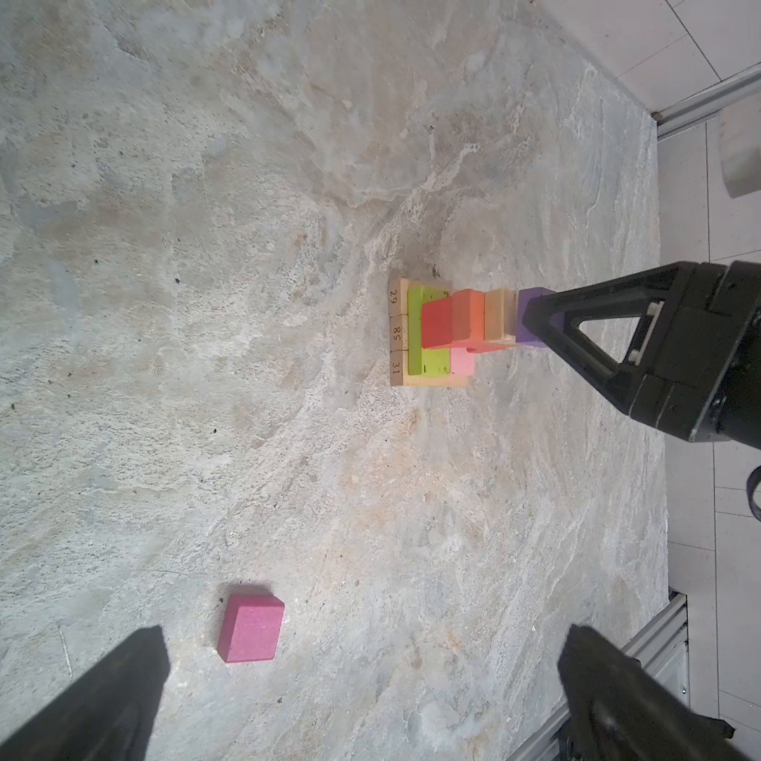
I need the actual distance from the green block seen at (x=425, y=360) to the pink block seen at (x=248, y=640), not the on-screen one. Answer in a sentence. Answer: The vector from the green block seen at (x=425, y=360) to the pink block seen at (x=248, y=640) has a length of 202 millimetres.
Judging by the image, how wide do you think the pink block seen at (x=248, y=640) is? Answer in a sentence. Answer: A gripper closing on the pink block seen at (x=248, y=640) needs an opening of about 32 millimetres.
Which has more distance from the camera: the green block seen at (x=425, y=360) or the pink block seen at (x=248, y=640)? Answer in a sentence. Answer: Given the pink block seen at (x=248, y=640) and the green block seen at (x=425, y=360), the farther one from the lens is the green block.
